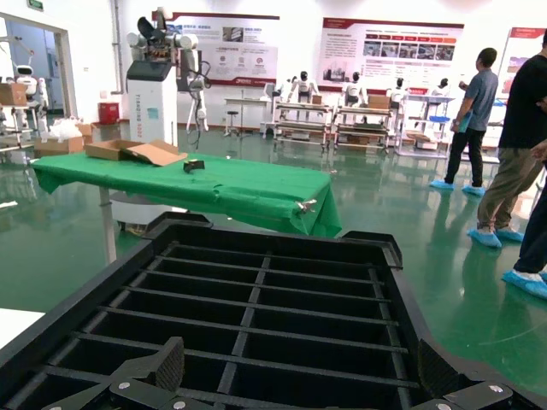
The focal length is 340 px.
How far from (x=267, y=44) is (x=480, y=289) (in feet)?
18.59

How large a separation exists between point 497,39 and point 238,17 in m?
4.53

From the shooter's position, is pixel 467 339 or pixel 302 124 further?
pixel 302 124

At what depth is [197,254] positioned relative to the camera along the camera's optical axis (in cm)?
46.7

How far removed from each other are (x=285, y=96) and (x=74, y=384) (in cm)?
643.1

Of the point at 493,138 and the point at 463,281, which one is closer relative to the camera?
the point at 463,281

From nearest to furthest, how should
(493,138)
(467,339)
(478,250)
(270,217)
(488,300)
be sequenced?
(270,217) → (467,339) → (488,300) → (478,250) → (493,138)

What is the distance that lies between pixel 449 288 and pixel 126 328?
84.94 inches

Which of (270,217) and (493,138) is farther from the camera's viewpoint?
(493,138)

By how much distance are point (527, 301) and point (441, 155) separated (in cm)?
426.6

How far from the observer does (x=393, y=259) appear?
41.1 centimetres

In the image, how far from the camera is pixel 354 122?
6.03 m

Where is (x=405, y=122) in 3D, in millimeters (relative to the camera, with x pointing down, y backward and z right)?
(-1505, -5937, 2316)

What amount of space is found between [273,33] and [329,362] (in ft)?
22.17

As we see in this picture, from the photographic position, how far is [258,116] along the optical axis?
6505 millimetres

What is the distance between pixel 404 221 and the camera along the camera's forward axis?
3.09 meters

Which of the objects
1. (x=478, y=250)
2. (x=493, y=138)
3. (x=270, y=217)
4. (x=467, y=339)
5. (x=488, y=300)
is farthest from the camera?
(x=493, y=138)

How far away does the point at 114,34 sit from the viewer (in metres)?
6.72

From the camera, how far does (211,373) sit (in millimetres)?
279

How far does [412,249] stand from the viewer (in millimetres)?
2537

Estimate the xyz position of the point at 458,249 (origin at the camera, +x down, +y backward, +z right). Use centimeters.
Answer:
(33.3, -258.7, 142.4)

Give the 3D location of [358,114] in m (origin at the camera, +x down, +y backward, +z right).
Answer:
(-1.664, -6.033, 1.499)

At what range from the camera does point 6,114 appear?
449.8cm
